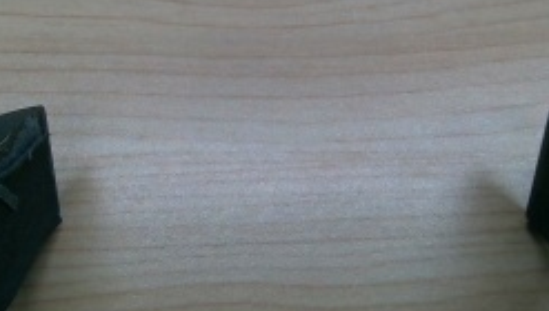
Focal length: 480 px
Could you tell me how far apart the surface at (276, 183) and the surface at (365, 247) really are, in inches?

Approximately 0.8 inches.

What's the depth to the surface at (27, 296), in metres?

Estimated at 0.088 metres.

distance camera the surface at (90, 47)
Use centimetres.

10.7 centimetres or so.

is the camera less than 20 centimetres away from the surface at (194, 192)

yes

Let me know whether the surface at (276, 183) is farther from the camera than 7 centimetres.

yes

